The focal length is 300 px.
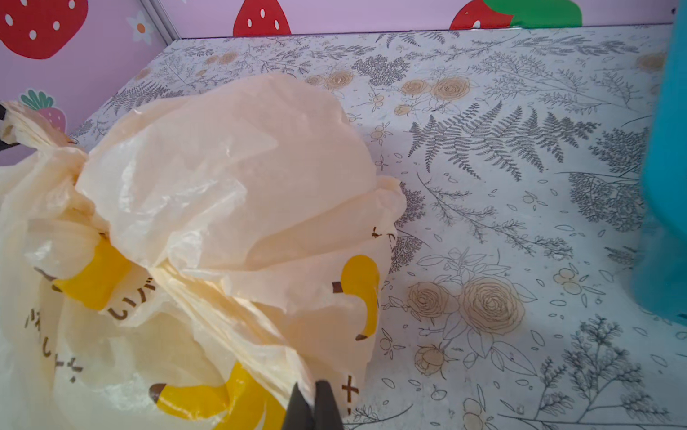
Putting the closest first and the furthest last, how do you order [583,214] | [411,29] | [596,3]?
1. [583,214]
2. [596,3]
3. [411,29]

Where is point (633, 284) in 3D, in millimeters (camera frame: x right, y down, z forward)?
(177, 40, 203)

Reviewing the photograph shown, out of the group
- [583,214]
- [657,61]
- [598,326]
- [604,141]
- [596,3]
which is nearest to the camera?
[598,326]

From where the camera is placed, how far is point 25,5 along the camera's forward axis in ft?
1.620

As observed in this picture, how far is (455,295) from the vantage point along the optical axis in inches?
8.91

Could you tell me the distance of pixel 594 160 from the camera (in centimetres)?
27.0

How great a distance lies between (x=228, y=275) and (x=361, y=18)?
0.519m

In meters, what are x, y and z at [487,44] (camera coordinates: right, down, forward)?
(0.172, -0.192, 0.393)

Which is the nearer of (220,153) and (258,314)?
(258,314)

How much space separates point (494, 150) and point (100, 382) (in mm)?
326

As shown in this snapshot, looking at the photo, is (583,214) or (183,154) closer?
(183,154)

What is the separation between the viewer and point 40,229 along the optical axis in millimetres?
123

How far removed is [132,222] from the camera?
0.114 m

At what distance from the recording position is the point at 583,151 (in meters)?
0.277

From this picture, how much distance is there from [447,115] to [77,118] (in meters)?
0.721

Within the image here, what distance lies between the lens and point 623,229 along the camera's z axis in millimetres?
232

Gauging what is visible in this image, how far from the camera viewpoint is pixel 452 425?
7.18 inches

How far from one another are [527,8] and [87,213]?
510mm

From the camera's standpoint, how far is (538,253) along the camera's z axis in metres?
0.233

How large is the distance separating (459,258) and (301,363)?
0.184 metres

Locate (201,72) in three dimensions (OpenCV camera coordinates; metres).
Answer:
(-0.265, -0.246, 0.544)

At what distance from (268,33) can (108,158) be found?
22.56 inches

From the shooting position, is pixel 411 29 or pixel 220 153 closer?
pixel 220 153
